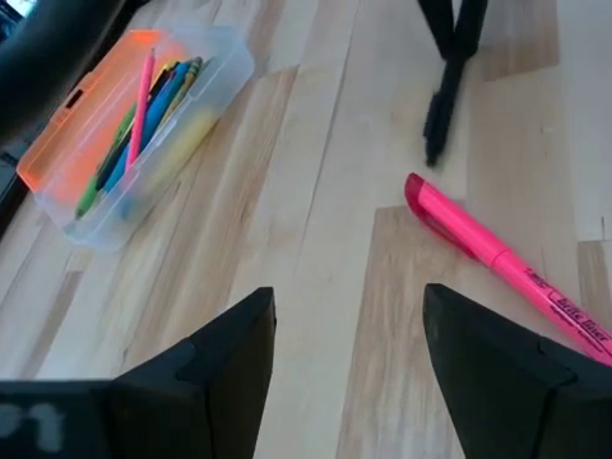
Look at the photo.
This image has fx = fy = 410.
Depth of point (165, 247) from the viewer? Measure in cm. About 30.8 centimetres from the camera.
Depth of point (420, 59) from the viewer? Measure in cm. About 26.0 centimetres from the camera.
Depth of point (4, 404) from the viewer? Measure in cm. About 3.5 centimetres from the camera.
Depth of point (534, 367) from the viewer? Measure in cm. About 6.2 centimetres from the camera.
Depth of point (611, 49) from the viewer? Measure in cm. About 19.3 centimetres from the camera.
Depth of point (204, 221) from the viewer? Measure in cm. About 29.8 centimetres from the camera.
